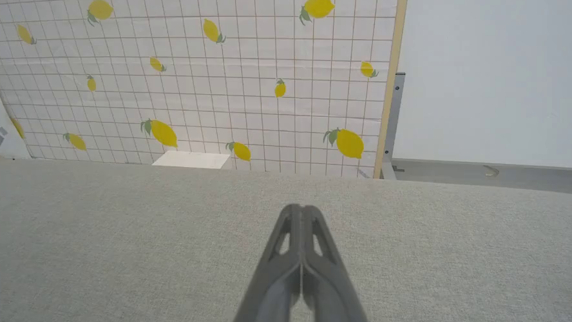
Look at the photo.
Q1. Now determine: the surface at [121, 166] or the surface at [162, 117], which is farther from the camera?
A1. My answer is the surface at [162, 117].

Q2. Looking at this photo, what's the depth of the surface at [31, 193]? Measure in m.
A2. Somewhere near 0.432 m.

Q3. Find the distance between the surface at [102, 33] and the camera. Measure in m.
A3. About 0.933 m.

